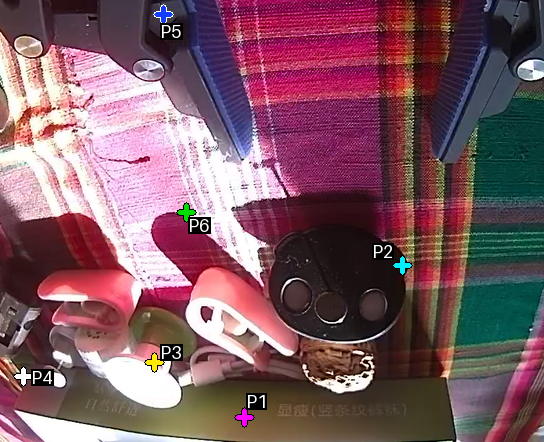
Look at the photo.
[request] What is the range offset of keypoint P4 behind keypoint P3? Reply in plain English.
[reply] Keypoint P4 sits deeper in the scene than keypoint P3, by 0.080 metres.
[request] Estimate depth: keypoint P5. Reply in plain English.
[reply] The camera depth at keypoint P5 is 0.072 metres.
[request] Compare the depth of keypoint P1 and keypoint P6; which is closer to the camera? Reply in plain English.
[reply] Between keypoint P6 and keypoint P1, the nearer to the camera turns out to be keypoint P6.
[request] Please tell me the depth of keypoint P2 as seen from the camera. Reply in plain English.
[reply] Keypoint P2 appears at a camera distance of 0.134 metres.
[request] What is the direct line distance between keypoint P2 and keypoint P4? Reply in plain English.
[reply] Between keypoint P2 and keypoint P4, the distance is 0.257 metres.
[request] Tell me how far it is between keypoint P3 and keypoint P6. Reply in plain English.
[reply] Measured point to point, keypoint P3 and keypoint P6 are 0.063 metres apart.
